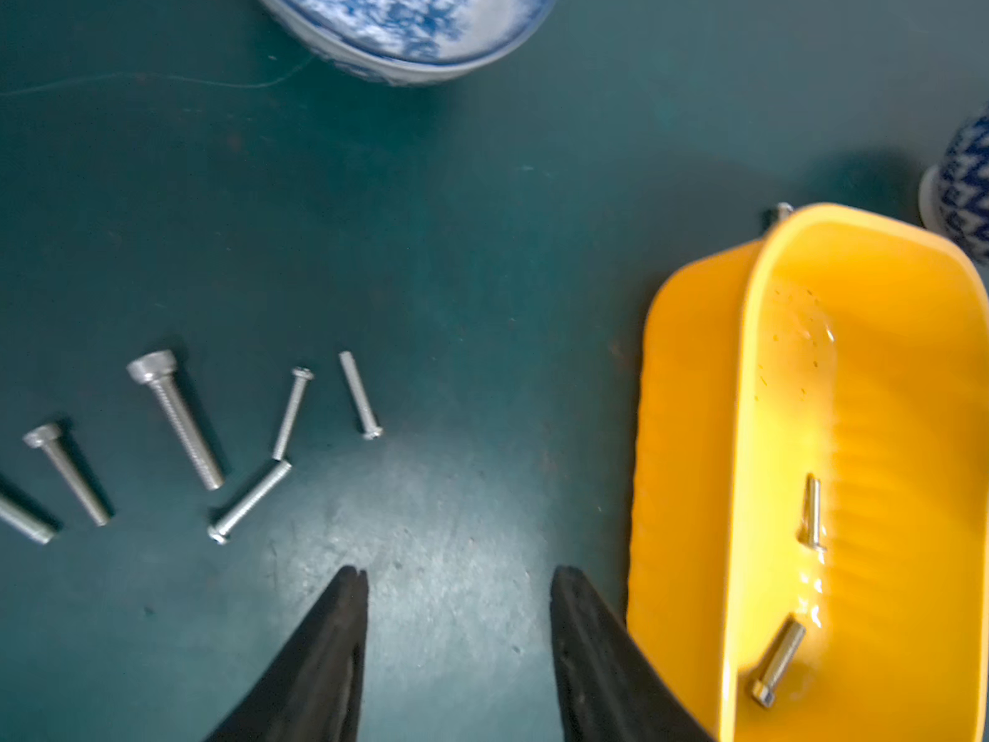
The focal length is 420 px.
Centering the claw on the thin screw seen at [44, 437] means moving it thirteen centimetres to the left and one centimetre up.
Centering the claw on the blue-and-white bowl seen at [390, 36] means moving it three centimetres to the left and twelve centimetres up.
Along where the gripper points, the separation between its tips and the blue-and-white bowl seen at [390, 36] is thirteen centimetres.
